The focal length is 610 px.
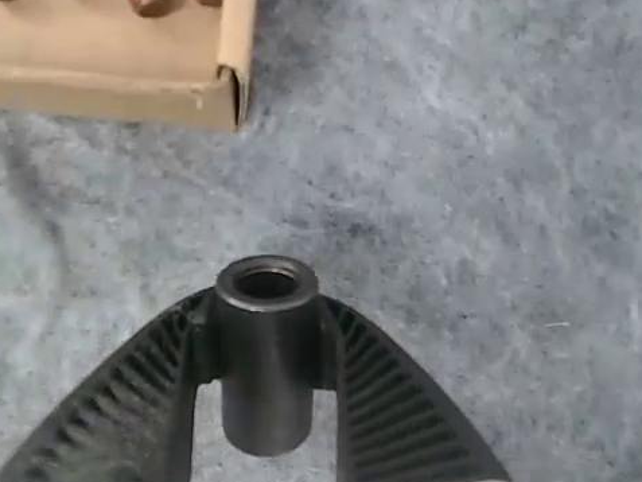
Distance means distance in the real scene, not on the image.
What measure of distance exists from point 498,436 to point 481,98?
0.086 metres

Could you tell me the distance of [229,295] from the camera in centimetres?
11.3

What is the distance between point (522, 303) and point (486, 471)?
7.6cm

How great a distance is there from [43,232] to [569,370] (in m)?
0.133

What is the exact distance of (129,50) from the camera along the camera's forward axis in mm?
157

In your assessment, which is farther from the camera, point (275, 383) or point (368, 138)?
point (368, 138)

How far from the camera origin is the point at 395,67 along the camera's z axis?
162mm

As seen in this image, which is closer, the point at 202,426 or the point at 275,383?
the point at 275,383

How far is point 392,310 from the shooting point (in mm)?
151

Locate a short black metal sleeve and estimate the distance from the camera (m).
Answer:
(264,380), 0.118 m

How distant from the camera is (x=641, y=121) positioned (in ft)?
0.538

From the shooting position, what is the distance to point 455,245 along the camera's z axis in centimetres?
15.4

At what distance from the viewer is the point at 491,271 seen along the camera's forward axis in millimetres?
153

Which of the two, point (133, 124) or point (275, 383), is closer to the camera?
point (275, 383)

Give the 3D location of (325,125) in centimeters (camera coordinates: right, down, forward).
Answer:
(0.1, -3.0, 15.8)

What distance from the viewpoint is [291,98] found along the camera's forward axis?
0.520 ft

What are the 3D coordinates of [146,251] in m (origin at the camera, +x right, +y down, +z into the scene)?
(-0.043, 0.002, 0.149)
